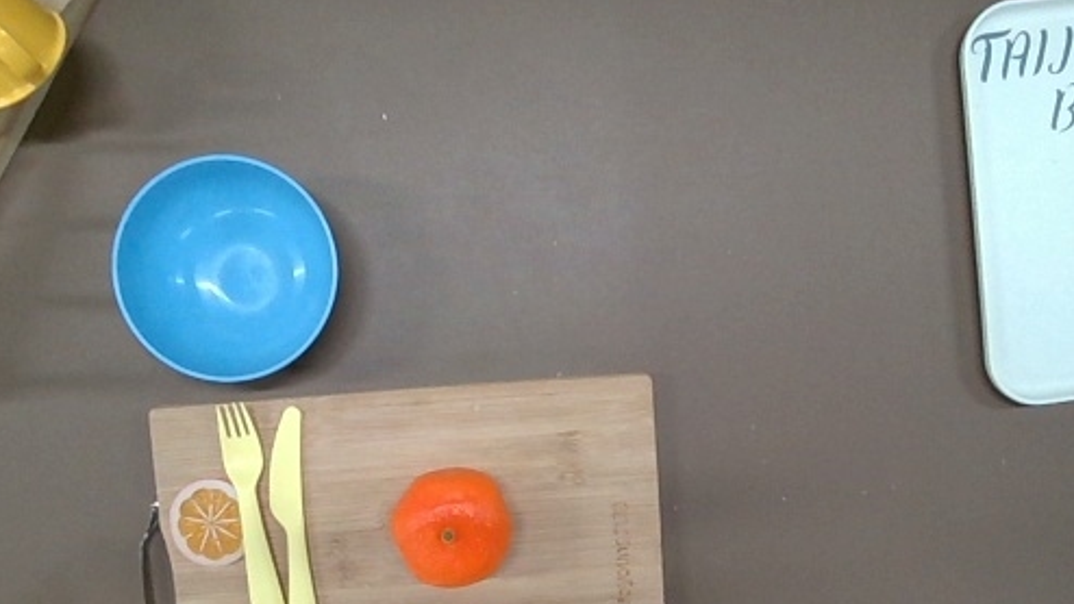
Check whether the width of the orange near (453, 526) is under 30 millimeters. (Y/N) N
